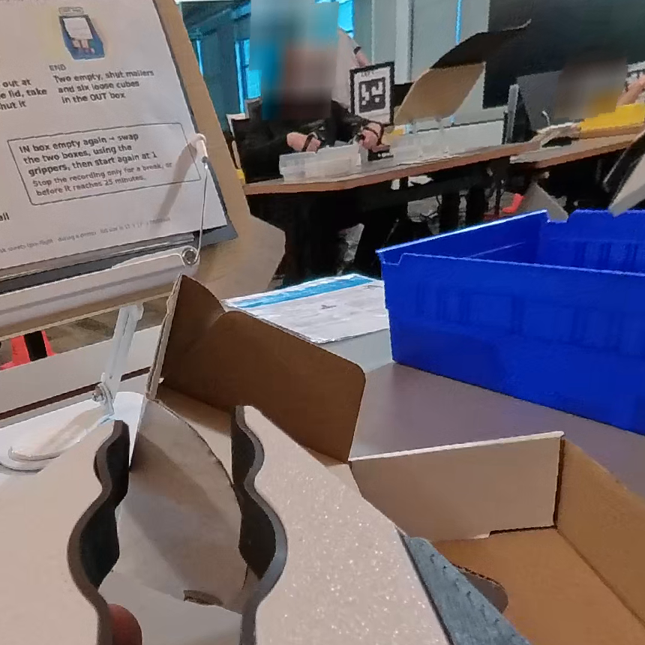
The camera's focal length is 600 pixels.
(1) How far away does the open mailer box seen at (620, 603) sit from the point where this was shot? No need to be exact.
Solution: I'd say 27 cm.
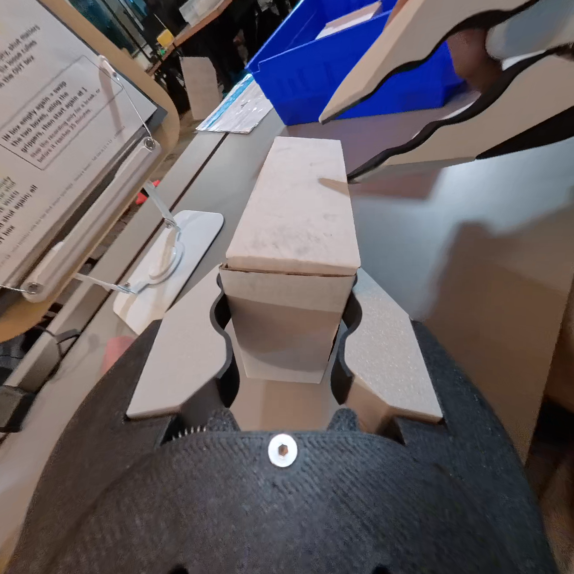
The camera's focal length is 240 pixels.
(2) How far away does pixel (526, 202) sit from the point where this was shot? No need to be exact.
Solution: I'd say 19 cm.
